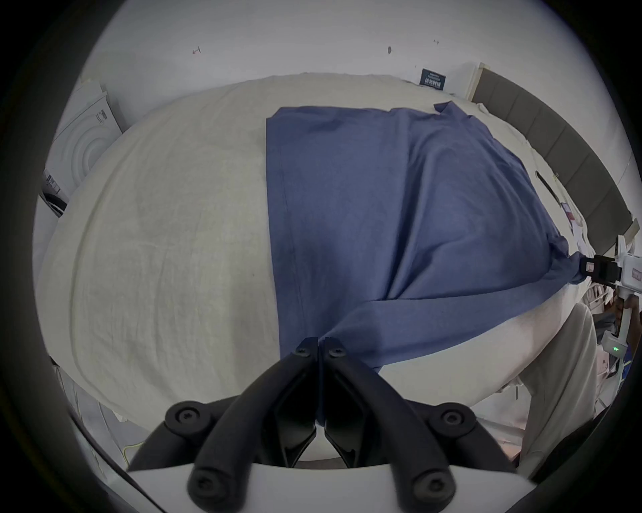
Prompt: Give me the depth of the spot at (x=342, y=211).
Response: 7.0 inches

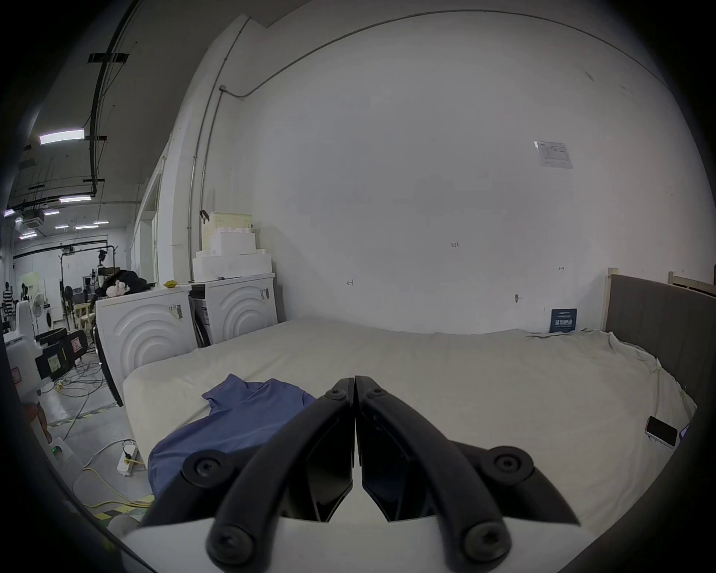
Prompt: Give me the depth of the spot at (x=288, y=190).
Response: 59.1 inches

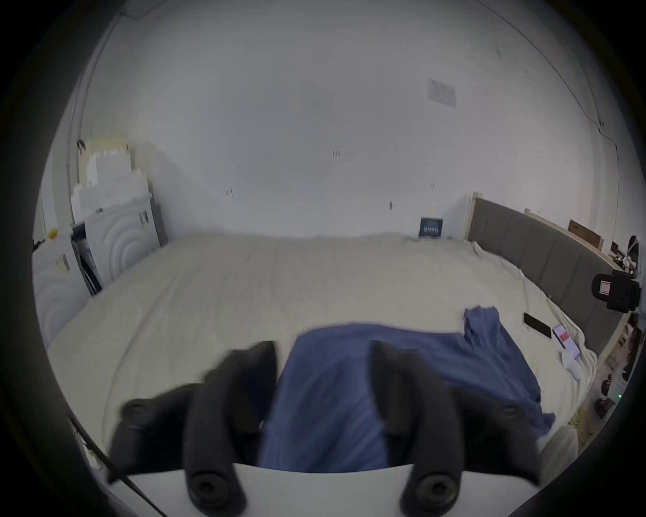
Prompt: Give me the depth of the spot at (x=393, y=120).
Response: 33.6 inches

